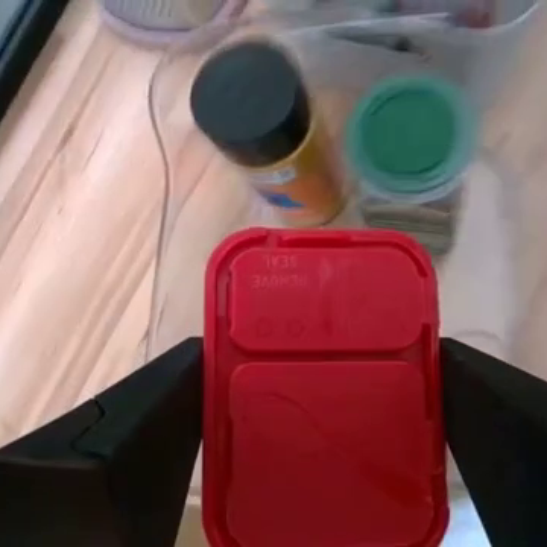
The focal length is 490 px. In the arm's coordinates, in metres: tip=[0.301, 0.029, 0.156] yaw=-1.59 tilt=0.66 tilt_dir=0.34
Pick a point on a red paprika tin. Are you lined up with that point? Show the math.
Red paprika tin: at (321, 380)
Spot straight below the gripper: (322, 363)
Offset right in the picture ≈ 0.002 m
Offset up in the picture ≈ -0.004 m
Picture right, in the arm's axes = (cos(yaw), sin(yaw)) = (cos(-1.59), sin(-1.59)) = (-0.019, -1.000)
Picture up, in the arm's axes = (-sin(yaw), cos(yaw)) = (1.000, -0.019)
Move = offset right × picture right + offset up × picture up = 0.002 × (-0.019, -1.000) + (-0.004) × (1.000, -0.019) = (-0.004, -0.002) m
Target = tip + move = (0.301, 0.029) + (-0.004, -0.002) = (0.297, 0.027) m
Length of the move = √((-0.004)² + (-0.002)²) = 0.004 m
Lined up (within 0.02 m)? 0.004 < 0.02, so yes
